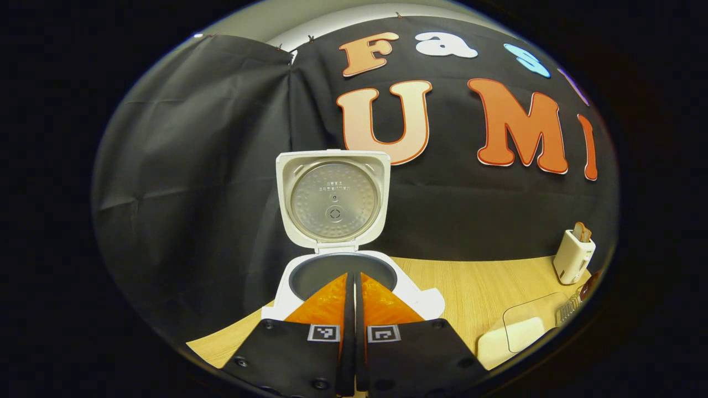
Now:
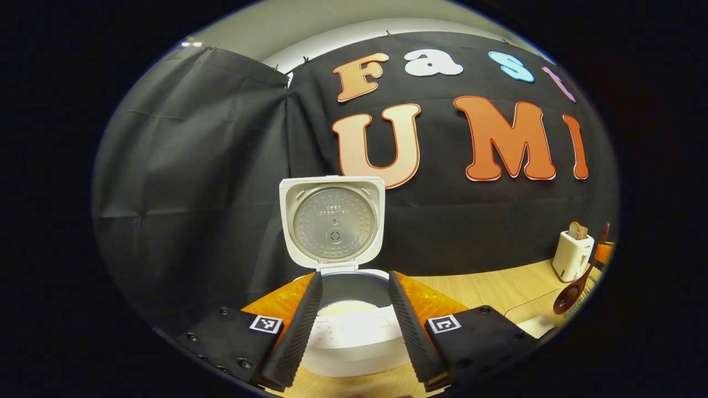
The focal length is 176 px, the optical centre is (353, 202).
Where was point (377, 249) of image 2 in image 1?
[379, 229]
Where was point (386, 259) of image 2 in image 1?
[388, 240]
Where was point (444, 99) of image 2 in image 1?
[458, 79]
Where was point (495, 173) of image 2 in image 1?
[507, 159]
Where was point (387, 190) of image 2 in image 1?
[393, 167]
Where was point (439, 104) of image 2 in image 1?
[452, 84]
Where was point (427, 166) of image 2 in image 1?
[437, 144]
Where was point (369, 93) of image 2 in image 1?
[376, 68]
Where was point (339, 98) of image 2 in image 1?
[345, 73]
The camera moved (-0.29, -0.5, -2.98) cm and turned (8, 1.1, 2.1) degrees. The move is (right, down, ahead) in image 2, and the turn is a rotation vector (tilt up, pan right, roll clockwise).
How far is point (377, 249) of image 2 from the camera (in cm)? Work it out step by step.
Match in image 1: (379, 229)
Lens distortion: too large to triangulate
Depth ~ 45.4 cm
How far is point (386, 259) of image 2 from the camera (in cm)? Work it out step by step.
Match in image 1: (388, 240)
Lens distortion: too large to triangulate
Depth ~ 63.8 cm
